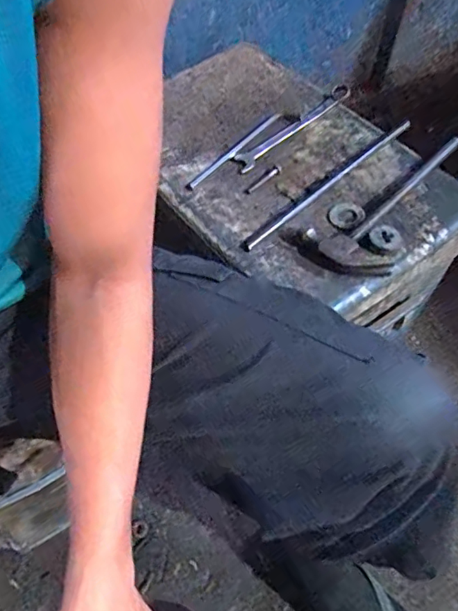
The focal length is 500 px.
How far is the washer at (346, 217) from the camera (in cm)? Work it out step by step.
Edges: (326, 216), (365, 216)
Real size across the view: about 4.9 cm
Size in the image = 365 - 326 = 39 px
Depth = focal length * real size / size in the image = 500 * 4.9 / 39 = 62.8 cm
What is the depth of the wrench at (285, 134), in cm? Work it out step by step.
Edges: (241, 166), (350, 89)
Real size across the view: about 19.1 cm
Size in the image = sqrt((350 - 241)^2 + (166 - 89)^2) = 133 px
Depth = focal length * real size / size in the image = 500 * 19.1 / 133 = 71.8 cm
